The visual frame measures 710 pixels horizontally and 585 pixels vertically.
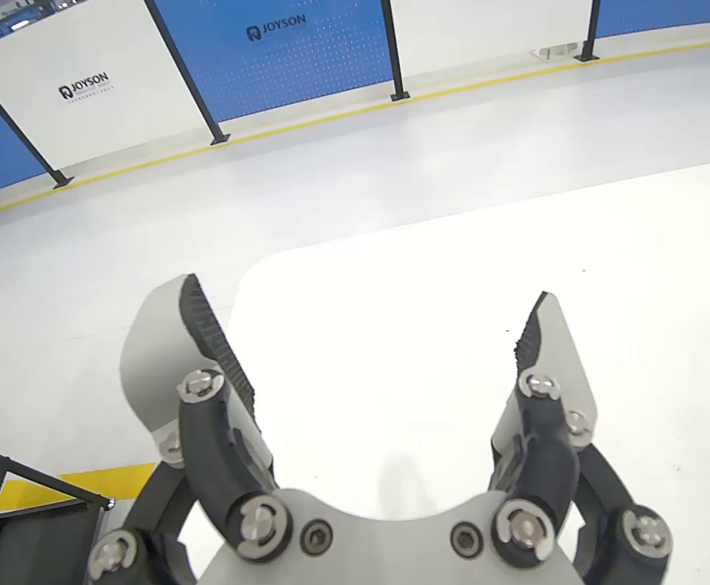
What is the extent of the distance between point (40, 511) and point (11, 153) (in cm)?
288.3

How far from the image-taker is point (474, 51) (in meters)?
2.333

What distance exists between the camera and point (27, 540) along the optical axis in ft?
3.564

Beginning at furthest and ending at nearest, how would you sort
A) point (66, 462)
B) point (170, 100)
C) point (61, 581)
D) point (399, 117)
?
point (170, 100)
point (399, 117)
point (66, 462)
point (61, 581)

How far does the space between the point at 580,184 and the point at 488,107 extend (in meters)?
1.012

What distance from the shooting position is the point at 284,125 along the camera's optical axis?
2.750 m

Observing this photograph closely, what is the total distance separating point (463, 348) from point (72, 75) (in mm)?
3327

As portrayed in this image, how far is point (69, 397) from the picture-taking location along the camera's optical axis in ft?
4.693

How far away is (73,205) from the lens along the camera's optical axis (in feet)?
8.737

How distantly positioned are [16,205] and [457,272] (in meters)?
3.930

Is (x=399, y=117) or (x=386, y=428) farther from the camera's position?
(x=399, y=117)

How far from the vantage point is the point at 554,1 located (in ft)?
6.881

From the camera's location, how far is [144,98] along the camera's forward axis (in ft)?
8.537

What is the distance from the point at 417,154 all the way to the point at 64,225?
2.376 meters

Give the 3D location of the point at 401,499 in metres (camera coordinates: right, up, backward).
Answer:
(0.033, -0.148, -0.248)

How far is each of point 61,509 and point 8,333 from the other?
115.6cm

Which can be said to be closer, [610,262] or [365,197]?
[610,262]

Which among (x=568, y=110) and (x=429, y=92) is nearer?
(x=568, y=110)

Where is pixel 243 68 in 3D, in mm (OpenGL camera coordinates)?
(-774, 1558, -2479)

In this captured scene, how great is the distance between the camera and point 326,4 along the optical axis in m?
2.185

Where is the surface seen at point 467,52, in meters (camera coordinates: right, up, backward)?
(0.773, 1.664, -2.338)

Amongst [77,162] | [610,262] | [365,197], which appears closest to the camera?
[610,262]

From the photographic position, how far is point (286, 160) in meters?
2.325
